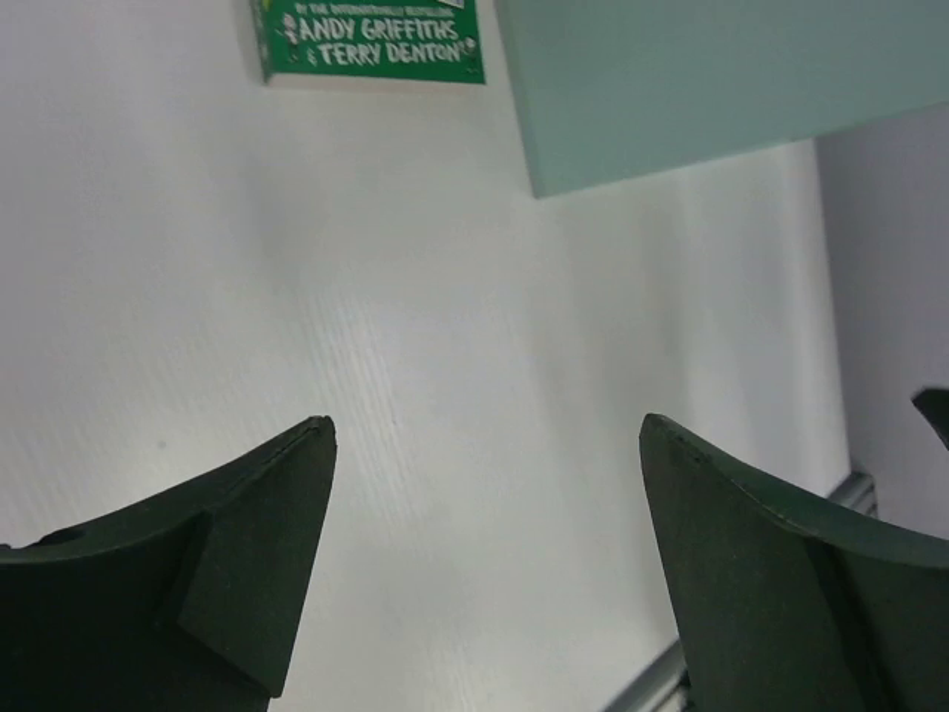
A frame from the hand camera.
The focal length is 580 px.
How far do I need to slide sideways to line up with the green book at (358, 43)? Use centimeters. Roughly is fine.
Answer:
7 centimeters left to line up with the green book at (358, 43).
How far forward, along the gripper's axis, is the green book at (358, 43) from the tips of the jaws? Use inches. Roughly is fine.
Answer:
The green book at (358, 43) is 10 inches ahead.
